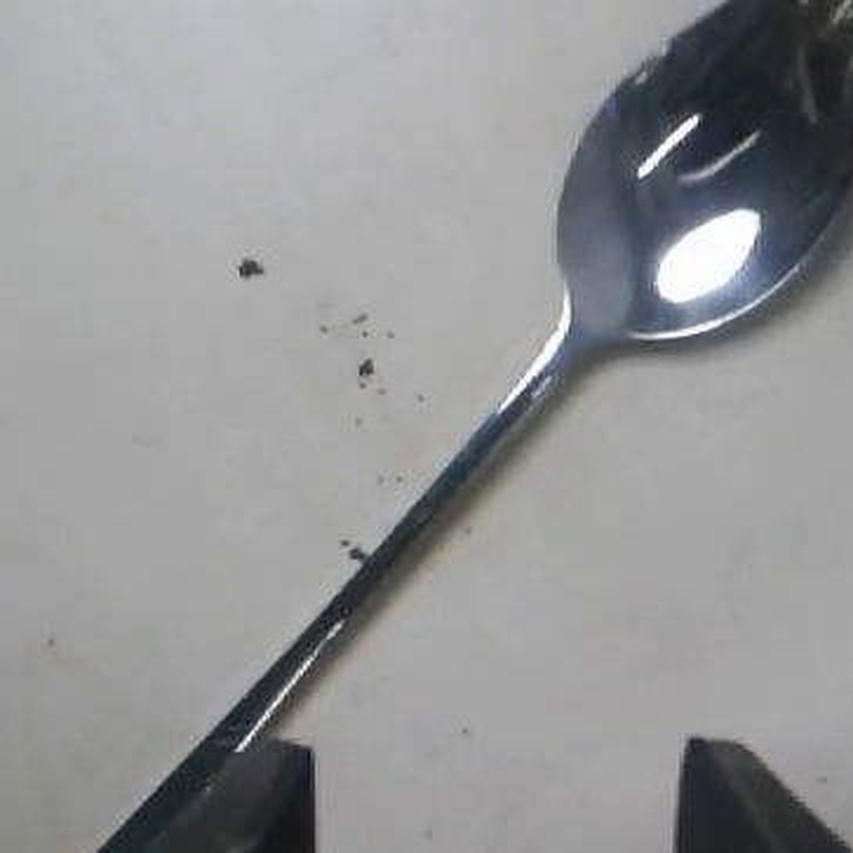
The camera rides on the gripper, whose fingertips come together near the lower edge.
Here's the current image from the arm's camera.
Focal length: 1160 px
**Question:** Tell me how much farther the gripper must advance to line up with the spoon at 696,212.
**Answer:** Looks like 3.2 in.

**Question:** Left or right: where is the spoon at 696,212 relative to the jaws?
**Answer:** Looks like right.

